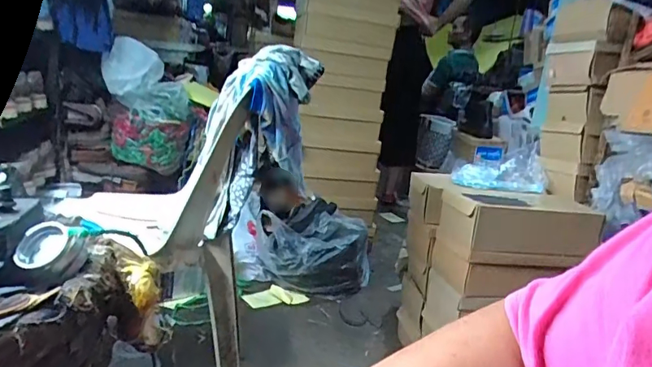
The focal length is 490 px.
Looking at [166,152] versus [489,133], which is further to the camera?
[489,133]

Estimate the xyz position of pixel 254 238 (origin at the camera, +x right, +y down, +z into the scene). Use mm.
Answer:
(-247, 189, 1667)

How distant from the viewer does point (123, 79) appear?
1.633 m

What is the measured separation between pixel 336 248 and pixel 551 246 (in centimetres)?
70.9

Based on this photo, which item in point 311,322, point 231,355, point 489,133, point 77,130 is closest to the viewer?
point 231,355

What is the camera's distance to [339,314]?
1.514m

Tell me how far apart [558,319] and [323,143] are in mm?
1560

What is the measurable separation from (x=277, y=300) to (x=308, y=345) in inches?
9.95

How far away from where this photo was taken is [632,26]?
112.4 centimetres

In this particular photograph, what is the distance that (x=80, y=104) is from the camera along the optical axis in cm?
161.1

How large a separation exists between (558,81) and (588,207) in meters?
0.344

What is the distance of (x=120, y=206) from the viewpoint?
1.103m

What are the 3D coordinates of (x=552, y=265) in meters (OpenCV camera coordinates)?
(0.505, 0.182, 1.081)

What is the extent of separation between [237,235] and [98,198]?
638mm

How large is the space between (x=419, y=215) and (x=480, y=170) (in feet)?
0.782

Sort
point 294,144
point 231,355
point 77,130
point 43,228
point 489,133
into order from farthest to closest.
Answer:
1. point 489,133
2. point 77,130
3. point 231,355
4. point 294,144
5. point 43,228

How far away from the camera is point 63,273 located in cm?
43.7

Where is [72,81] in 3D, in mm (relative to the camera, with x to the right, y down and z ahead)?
(-828, -334, 1587)

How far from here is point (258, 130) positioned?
2.965 feet

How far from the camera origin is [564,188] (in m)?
1.273

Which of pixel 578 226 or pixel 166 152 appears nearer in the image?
pixel 578 226

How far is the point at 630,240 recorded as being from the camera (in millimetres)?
258

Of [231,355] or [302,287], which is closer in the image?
[231,355]
